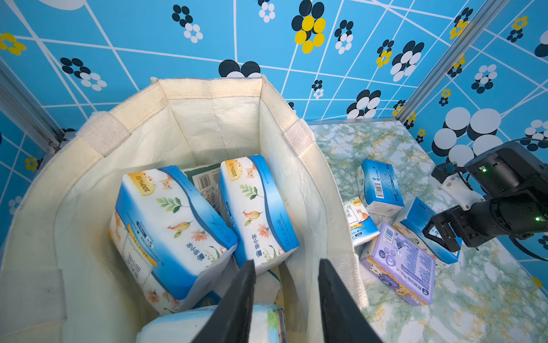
- Figure out if the end effector must move up or down in its own image frame to point at the canvas bag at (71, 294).
= down
- With 55 millimetres more along my pointing direction, would I still be short of the canvas bag? Write 1 for yes and 0 for no.
= 0
- Does the canvas bag lie on the left-hand or right-hand side of the gripper?
= left
